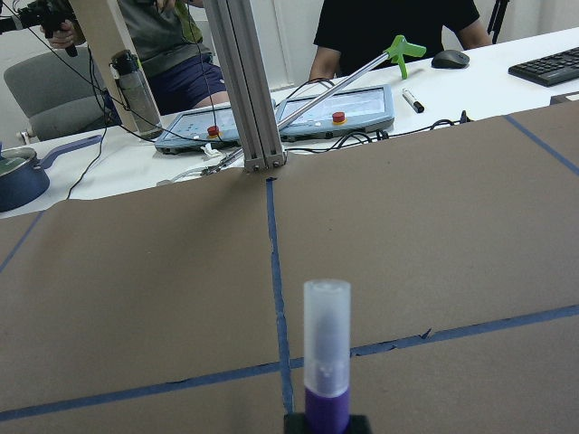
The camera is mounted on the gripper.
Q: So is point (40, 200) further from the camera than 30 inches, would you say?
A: Yes
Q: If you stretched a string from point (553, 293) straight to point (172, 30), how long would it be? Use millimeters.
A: About 1426 millimeters
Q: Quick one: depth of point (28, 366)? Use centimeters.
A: About 43.8 centimeters
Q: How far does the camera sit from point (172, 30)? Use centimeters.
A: About 144.0 centimeters
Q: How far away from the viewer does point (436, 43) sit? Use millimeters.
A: About 1479 millimeters
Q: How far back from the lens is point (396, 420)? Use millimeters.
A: About 322 millimeters
